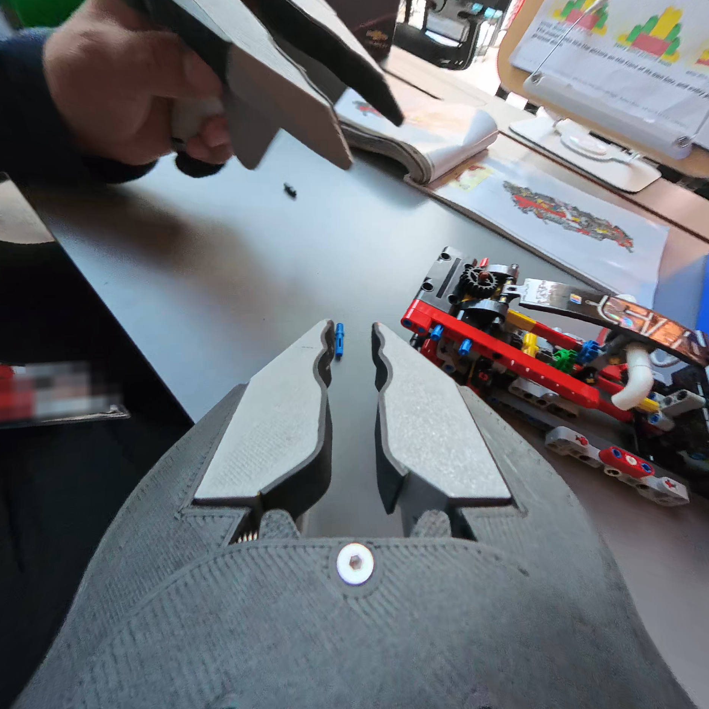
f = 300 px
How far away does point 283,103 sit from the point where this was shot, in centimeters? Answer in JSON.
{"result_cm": 13.5}
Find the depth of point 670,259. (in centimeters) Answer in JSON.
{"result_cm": 34.4}
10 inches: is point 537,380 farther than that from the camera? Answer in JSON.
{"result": false}
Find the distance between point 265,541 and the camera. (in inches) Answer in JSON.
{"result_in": 2.2}
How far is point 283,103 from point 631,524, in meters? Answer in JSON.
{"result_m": 0.272}
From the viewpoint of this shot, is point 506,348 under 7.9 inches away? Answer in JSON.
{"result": true}
